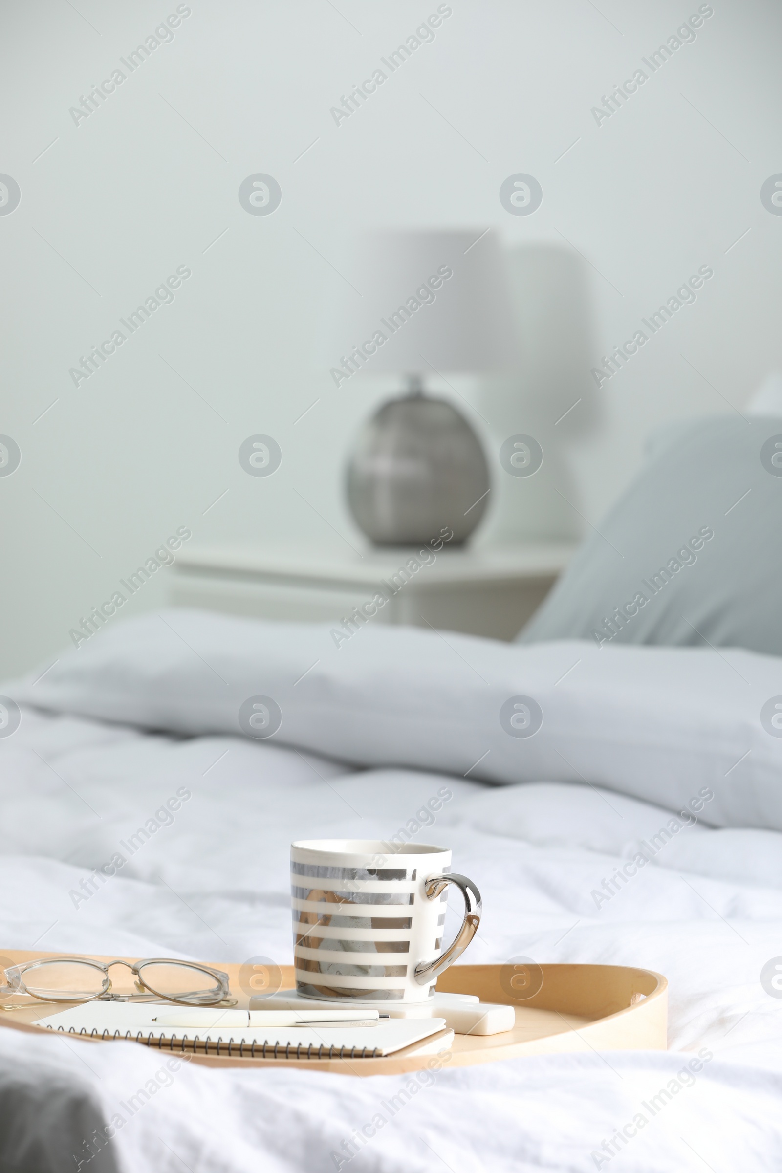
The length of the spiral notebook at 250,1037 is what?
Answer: about 19.3 centimeters
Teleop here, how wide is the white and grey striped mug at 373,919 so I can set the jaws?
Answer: about 9.4 centimeters
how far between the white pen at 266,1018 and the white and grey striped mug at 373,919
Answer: about 8.5 centimeters
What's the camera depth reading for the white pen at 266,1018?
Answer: about 94.5 centimeters
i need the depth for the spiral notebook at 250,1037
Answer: about 92.2 centimeters
